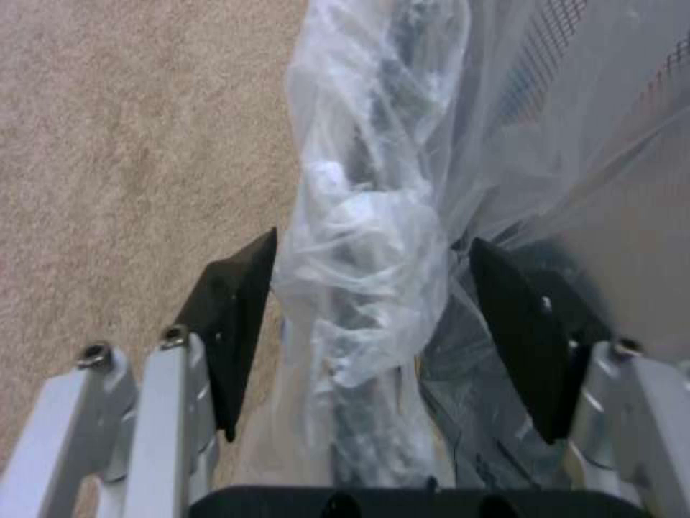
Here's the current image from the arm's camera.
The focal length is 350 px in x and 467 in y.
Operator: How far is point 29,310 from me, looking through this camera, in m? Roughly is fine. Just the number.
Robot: 0.35
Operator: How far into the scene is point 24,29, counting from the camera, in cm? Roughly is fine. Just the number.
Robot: 42
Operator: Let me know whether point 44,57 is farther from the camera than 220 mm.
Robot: yep
